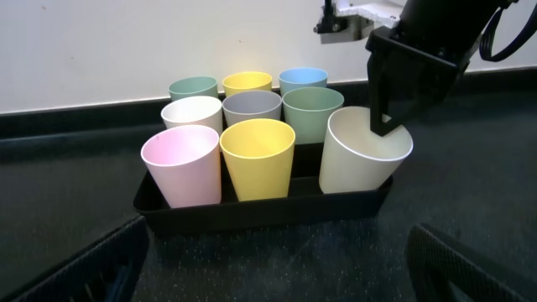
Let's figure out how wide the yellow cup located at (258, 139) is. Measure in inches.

approx. 2.6 inches

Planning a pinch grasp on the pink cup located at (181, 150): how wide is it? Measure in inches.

approx. 2.8 inches

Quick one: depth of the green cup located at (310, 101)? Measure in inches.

approx. 16.4 inches

